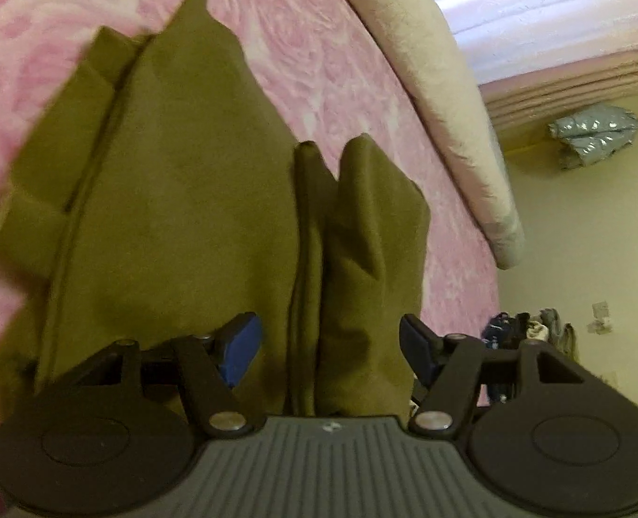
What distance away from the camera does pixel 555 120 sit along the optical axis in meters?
1.557

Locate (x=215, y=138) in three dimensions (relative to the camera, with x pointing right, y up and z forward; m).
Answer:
(-0.047, 0.054, 0.149)

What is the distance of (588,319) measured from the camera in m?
1.506

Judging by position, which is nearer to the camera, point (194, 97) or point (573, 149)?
point (194, 97)

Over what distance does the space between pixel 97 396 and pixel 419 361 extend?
0.317 feet

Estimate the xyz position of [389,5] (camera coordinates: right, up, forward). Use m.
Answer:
(0.108, 0.396, 0.444)

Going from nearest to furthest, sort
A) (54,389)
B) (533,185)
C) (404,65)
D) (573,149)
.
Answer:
(54,389)
(404,65)
(573,149)
(533,185)

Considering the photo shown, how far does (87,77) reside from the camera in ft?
0.338

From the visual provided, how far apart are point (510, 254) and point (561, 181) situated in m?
1.327

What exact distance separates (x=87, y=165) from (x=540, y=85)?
208.2cm

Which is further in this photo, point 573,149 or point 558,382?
point 573,149

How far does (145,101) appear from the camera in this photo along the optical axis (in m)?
0.115

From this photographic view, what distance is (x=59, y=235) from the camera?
0.086 meters

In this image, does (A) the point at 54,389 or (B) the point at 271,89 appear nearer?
(A) the point at 54,389

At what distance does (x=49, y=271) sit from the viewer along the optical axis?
0.275 feet

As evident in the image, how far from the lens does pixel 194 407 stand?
67 millimetres

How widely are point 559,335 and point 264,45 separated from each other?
0.770 meters

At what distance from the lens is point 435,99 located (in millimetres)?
592

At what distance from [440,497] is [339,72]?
16.04 inches

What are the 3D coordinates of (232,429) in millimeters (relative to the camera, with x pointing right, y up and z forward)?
(-16, -32, 60)

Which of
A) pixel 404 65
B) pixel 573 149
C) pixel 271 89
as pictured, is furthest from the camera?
pixel 573 149

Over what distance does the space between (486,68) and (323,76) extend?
168.7 cm

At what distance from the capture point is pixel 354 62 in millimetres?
412
